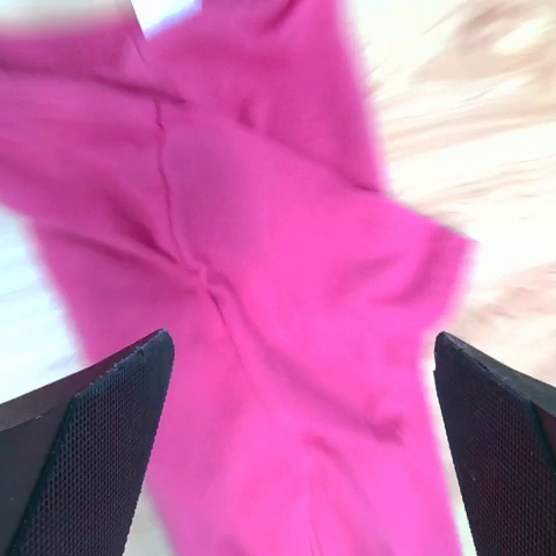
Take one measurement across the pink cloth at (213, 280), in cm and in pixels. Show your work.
Physical size ≈ 18.0 cm
Edge pixels: (85, 350), (382, 188)
Size in pixels = sqrt((382 - 85)^2 + (350 - 188)^2) = 338 px
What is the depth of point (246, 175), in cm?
22.9
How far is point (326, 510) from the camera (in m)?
0.31
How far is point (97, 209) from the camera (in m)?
0.20
